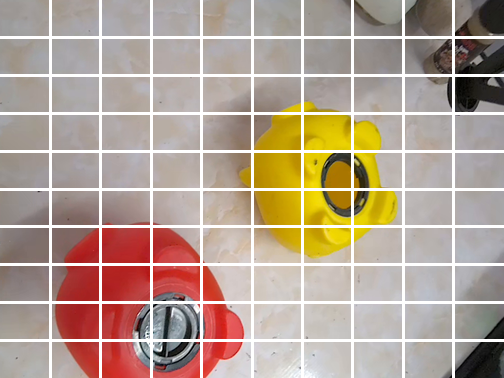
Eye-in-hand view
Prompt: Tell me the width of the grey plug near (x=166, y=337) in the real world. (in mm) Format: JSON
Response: {"answer_mm": 42}

